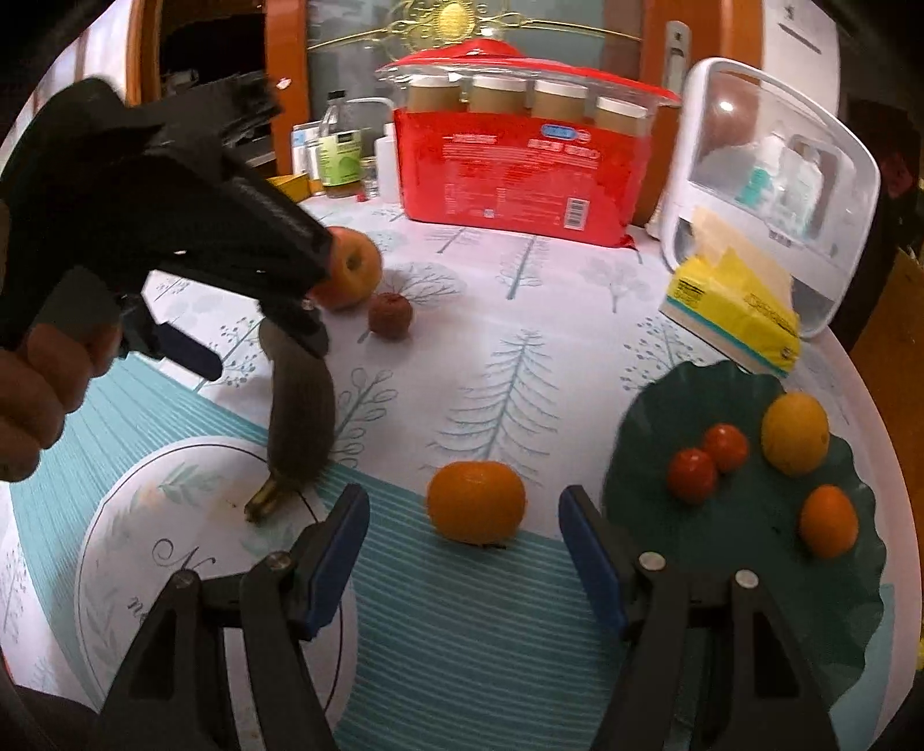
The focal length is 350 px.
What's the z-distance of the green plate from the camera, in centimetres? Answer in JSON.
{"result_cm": 13.7}
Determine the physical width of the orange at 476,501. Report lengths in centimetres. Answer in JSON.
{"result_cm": 3.9}
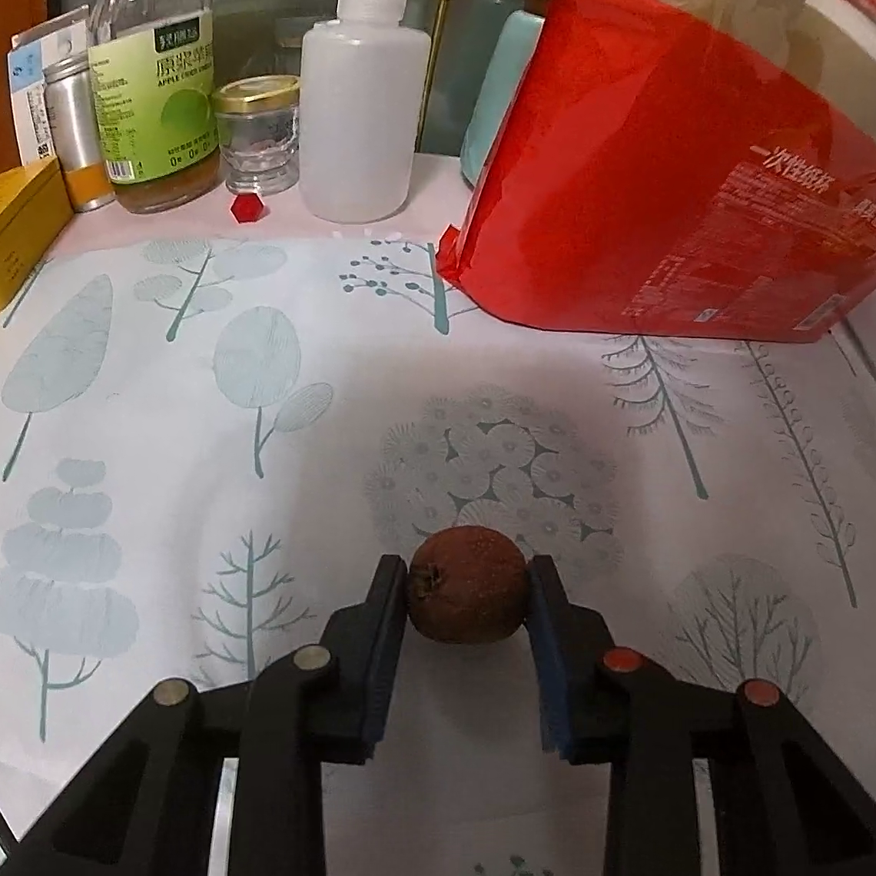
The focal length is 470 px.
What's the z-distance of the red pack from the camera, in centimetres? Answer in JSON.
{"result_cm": 10.8}
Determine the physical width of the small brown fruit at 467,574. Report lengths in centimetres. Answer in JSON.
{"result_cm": 2.9}
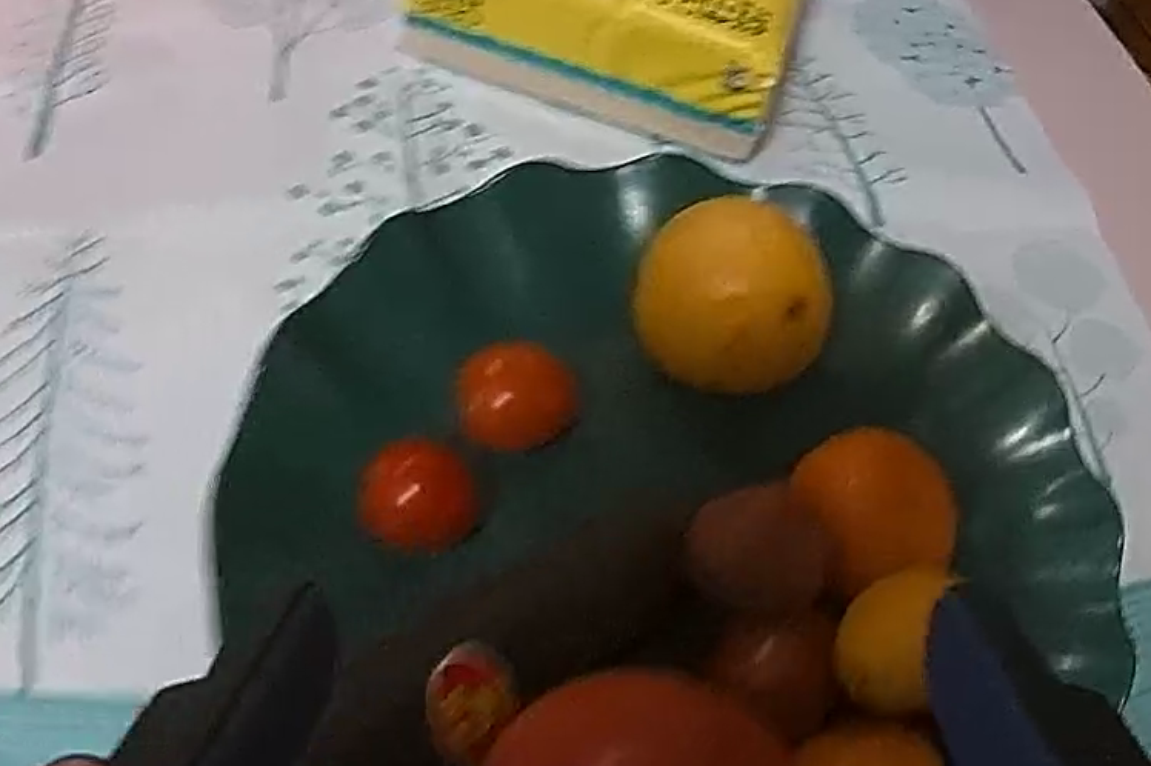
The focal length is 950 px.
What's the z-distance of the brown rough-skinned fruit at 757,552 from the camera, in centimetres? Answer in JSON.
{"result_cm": 20.4}
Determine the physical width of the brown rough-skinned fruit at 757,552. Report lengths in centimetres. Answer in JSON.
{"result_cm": 3.3}
